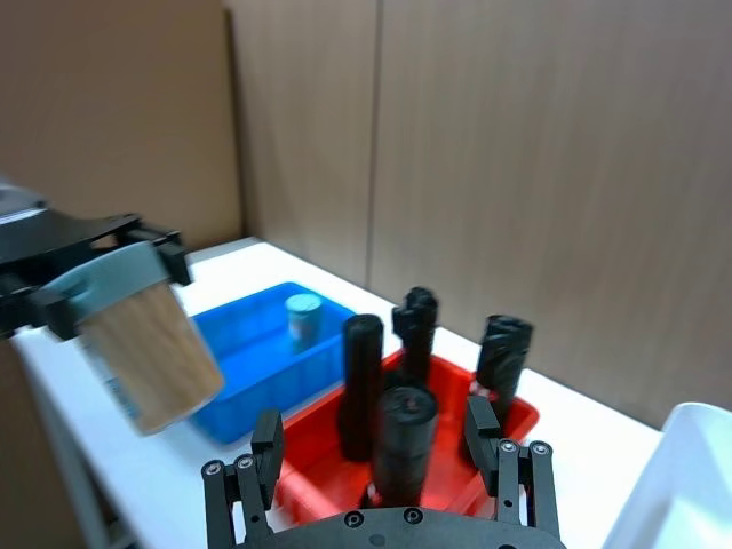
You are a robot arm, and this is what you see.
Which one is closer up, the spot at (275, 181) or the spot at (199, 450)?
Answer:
The spot at (199, 450)
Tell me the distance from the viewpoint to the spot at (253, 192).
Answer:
Around 100.3 cm
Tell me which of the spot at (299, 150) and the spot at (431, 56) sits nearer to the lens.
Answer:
The spot at (431, 56)
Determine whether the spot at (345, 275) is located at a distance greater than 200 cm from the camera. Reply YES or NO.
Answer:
NO
